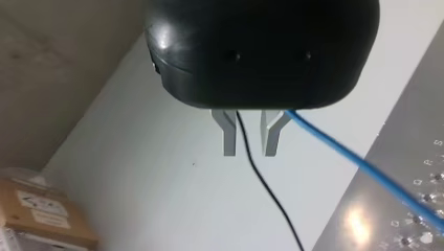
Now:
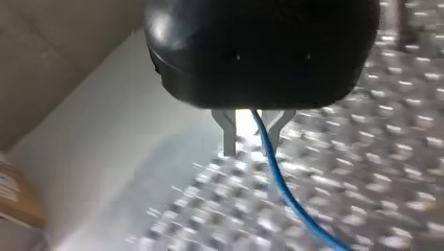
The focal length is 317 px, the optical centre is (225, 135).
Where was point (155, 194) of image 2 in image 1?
out of view
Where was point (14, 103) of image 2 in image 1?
[39, 121]
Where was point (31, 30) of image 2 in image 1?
[44, 48]
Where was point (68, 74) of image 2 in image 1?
[85, 85]
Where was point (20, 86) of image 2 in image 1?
[42, 104]
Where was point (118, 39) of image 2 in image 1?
[127, 41]
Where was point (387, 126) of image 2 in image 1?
out of view
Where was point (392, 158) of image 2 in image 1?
out of view
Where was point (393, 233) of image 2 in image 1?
out of view
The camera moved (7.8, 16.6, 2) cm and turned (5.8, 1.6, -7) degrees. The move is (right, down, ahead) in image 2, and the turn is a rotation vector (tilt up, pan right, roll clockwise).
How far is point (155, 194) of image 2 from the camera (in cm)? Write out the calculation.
Same point in image 1: out of view, so can't triangulate
Estimated depth ~ 21.7 cm
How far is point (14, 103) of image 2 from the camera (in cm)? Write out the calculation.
Same point in image 1: (39, 121)
Lens distortion: small
With the camera's turn undone = (39, 121) rotated by (-5.8, -1.6, 7) degrees = (29, 130)
Disparity in y = 130 - 103 = 27 px
Pixels from centre = 130 - 135 = -5 px
Depth = (focal length * move down - pixels from centre * move ahead) / disparity = (317 * 16.6 - (-5) * 2) / 27 = (5262.2 - (-10)) / 27 = 5272.2 / 27 = 195.3 cm
